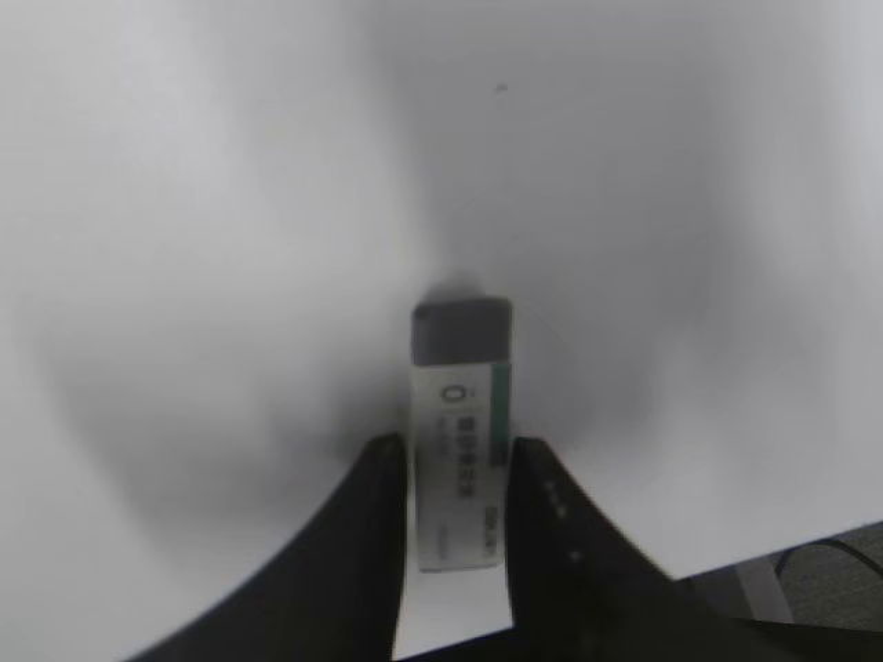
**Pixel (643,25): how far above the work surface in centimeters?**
Its height is 0.0 centimeters.

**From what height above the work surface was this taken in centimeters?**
It's 9.4 centimeters up.

